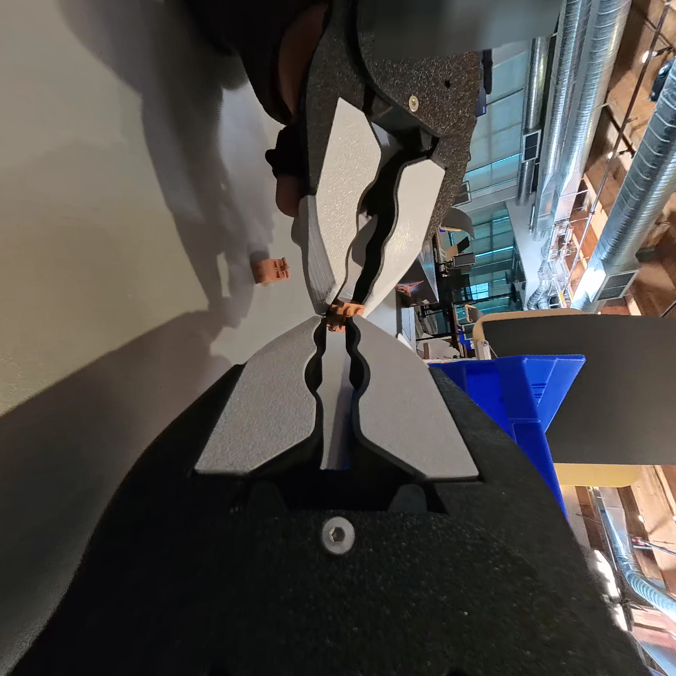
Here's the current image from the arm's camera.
- Is the camera closer to the surface at (144, 34) than to the surface at (1, 434)? Write 1 for yes and 0 for no.
- 0
- Okay, how far behind the surface at (397, 258) does the surface at (667, 445) sit?
- 35.5 cm
- distance from camera to the surface at (326, 24)?
- 11.3 cm
- Quick check: how far is the surface at (176, 381) from the surface at (667, 445)?
- 77.9 cm
- What's the straight distance from the surface at (1, 434) over to the surface at (555, 66)?
- 692.5 cm
- Pick the nearer of the surface at (176, 381) and the surface at (555, 66).
- the surface at (176, 381)
- Not the pixel distance, the real one: how far is the surface at (144, 34) from the surface at (326, 24)?
- 12.1 cm
